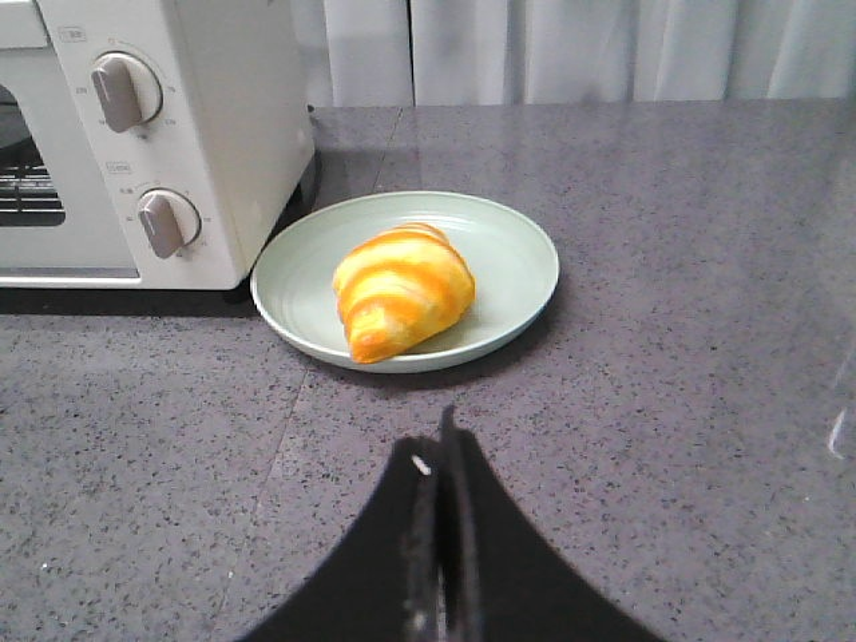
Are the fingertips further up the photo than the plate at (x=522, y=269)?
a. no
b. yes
a
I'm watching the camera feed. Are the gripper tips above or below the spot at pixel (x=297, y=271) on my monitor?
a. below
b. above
a
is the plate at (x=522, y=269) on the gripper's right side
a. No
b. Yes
b
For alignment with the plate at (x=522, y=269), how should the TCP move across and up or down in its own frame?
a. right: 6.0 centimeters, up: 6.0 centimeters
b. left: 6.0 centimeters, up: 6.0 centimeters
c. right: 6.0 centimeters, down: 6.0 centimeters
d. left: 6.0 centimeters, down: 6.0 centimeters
c
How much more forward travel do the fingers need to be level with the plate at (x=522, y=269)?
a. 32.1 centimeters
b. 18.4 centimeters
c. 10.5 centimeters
a
